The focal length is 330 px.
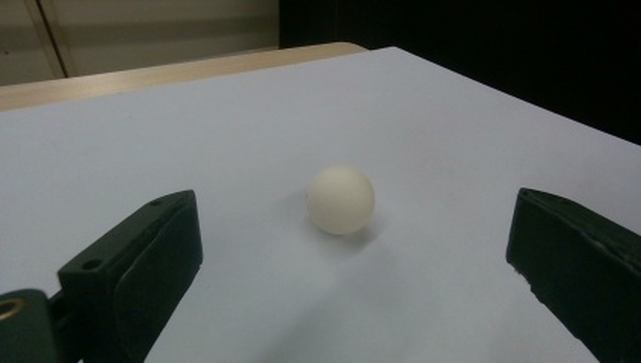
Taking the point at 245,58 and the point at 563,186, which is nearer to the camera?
the point at 563,186

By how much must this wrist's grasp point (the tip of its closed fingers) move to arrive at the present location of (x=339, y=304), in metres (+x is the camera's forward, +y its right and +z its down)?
(0.049, 0.000, 0.054)

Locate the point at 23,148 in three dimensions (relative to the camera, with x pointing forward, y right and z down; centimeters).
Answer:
(21.9, -20.0, -2.2)

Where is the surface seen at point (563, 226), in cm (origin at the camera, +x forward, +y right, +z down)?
(6.6, 4.9, 0.9)

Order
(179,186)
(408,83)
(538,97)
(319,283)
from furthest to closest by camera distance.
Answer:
(538,97) → (408,83) → (179,186) → (319,283)

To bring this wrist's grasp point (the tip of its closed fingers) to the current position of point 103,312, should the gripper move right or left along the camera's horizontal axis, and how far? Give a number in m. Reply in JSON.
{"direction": "left", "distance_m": 0.044}

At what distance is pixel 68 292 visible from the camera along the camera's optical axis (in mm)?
50

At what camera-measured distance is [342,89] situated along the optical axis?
0.364 m

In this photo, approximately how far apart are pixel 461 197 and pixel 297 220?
0.127m

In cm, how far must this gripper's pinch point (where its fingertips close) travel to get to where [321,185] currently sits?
6.8

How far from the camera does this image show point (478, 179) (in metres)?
0.265

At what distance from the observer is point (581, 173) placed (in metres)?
0.294

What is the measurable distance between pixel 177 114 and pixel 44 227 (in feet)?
0.446

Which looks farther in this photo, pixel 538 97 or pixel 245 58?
pixel 538 97

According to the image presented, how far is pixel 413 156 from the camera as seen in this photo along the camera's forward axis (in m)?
0.278

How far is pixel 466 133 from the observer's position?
12.70 inches

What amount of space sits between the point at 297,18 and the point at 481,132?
1.101m

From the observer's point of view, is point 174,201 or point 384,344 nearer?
point 174,201

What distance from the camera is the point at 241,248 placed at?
181mm

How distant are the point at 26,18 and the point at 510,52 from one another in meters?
1.475

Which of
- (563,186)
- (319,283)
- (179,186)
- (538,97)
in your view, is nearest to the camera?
(319,283)

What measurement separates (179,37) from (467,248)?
5.107ft

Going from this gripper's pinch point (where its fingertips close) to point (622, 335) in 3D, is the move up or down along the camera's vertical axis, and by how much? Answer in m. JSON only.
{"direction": "down", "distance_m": 0.018}

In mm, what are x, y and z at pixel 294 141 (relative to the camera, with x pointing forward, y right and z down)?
(272, -22, -33)

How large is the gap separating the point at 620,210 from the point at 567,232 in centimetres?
26.9

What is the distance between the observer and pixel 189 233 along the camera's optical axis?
73 mm

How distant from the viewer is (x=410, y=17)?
936 millimetres
